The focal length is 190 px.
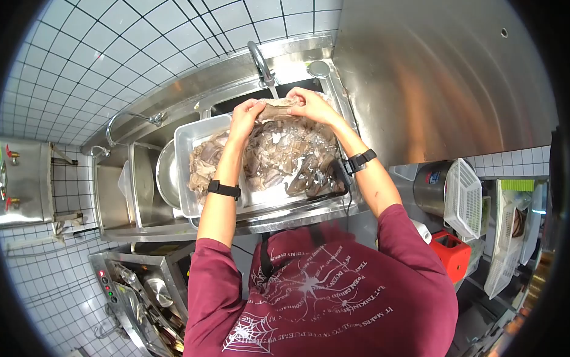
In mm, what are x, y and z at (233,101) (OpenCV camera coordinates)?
(-205, -306, 685)

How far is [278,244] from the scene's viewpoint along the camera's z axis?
50.1cm

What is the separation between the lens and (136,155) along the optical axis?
2.381 feet

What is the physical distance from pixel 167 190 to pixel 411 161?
1.056 m

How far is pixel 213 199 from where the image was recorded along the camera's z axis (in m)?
0.359

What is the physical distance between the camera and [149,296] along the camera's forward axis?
66.2 centimetres

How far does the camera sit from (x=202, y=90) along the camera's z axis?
0.660 m

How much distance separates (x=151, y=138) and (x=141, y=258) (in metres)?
0.675

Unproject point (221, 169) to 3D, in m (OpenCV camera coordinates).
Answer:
(-0.134, -0.018, 0.378)

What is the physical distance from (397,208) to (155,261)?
3.364 ft

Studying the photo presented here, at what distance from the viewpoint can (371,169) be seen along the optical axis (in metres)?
0.379

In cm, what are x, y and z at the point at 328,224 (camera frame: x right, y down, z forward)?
(13.8, 14.4, 56.6)

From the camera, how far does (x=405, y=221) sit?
0.303 metres

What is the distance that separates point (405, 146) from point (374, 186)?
0.136 meters

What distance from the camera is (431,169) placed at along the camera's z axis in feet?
3.513

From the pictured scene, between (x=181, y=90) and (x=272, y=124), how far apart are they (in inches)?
16.20

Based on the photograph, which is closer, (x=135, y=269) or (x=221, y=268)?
(x=221, y=268)

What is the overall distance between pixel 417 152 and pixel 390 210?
0.160 m

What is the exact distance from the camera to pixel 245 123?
39.3cm
